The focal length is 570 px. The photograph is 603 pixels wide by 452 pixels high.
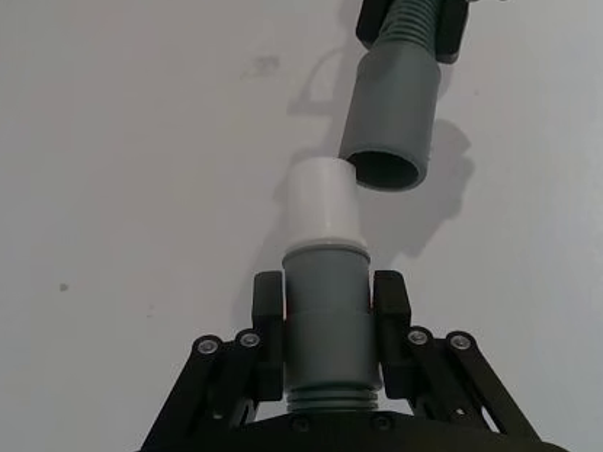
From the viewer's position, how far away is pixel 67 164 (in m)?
0.425

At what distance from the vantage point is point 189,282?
34.6 centimetres

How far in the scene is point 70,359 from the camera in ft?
1.114

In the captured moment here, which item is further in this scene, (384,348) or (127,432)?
(127,432)

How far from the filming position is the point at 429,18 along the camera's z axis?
7.37 inches

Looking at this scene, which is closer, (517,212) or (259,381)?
(259,381)

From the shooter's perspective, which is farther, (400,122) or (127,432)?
(127,432)

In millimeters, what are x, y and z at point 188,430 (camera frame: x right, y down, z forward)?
(-26, 47, 130)

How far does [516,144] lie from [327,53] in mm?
157

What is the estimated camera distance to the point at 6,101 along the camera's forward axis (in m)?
0.475

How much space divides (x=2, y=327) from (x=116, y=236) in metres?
0.090

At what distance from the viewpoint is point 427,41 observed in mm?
185

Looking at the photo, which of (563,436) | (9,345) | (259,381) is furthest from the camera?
(9,345)

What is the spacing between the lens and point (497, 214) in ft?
0.948

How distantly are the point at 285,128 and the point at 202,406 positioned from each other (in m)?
0.265

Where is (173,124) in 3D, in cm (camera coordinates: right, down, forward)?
(-9.2, -7.3, 41.4)

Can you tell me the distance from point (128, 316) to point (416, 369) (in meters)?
0.237

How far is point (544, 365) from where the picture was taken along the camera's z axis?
0.844 ft

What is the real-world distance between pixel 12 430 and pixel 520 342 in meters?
0.279

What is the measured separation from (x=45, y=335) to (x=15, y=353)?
0.068 ft

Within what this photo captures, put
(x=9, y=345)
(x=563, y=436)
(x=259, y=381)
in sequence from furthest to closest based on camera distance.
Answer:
(x=9, y=345) → (x=563, y=436) → (x=259, y=381)

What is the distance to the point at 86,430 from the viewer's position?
1.035 ft

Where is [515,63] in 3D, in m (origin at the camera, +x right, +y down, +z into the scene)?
(0.122, -0.093, 0.324)
